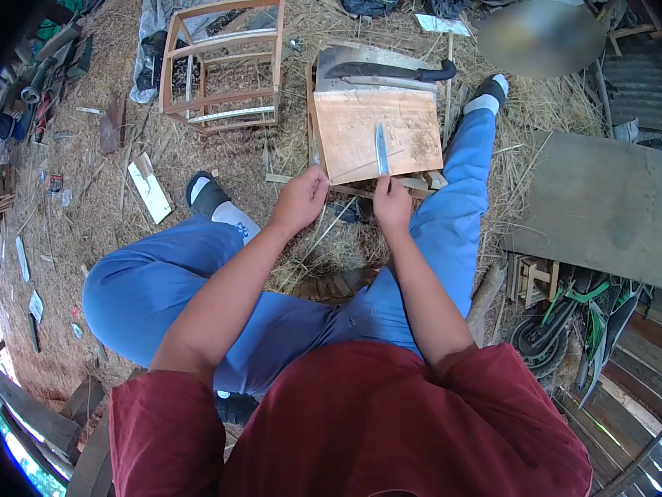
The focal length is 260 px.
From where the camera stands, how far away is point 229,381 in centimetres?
33.5

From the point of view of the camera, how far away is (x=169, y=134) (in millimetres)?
603

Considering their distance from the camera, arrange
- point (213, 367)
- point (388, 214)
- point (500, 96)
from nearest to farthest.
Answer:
point (213, 367) → point (388, 214) → point (500, 96)

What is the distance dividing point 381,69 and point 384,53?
60 millimetres

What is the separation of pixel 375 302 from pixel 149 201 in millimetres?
700

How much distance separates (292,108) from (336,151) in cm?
32.4

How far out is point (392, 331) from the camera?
0.408 m

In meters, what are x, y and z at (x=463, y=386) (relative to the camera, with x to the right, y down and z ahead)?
(0.166, 0.177, 0.257)

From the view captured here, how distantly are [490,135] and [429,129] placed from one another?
28.2 centimetres

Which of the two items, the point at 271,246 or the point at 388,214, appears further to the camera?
the point at 388,214

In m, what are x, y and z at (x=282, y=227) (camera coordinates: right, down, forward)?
(-0.079, -0.034, 0.407)

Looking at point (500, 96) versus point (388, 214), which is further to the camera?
point (500, 96)

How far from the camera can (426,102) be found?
0.488 meters

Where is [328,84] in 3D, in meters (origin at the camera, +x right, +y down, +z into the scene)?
(-0.011, -0.347, 0.459)

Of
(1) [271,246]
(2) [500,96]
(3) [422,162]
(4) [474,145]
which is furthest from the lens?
(2) [500,96]

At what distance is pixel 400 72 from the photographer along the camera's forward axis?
1.588ft

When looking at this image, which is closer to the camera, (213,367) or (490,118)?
(213,367)

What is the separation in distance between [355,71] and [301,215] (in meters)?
0.345

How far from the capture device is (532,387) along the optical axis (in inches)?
7.57

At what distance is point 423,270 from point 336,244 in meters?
0.371

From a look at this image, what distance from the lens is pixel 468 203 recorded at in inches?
19.51

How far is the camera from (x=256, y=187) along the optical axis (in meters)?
0.689

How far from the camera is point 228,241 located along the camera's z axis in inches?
20.97
